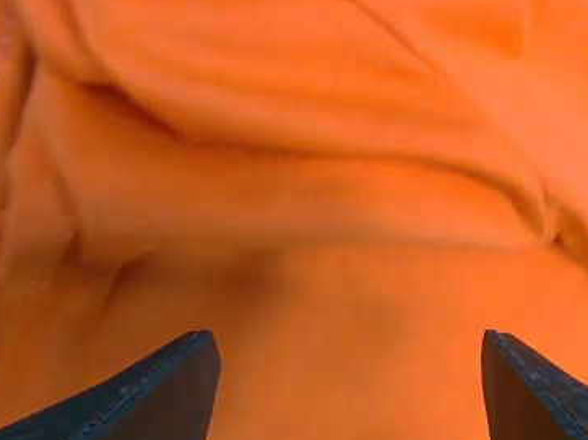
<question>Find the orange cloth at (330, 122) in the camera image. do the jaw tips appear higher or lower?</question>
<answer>lower</answer>
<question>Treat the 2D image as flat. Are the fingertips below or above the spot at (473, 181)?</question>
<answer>below</answer>
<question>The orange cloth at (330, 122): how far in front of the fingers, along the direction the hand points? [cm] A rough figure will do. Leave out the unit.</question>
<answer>5</answer>
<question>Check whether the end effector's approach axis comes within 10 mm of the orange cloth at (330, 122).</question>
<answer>no</answer>
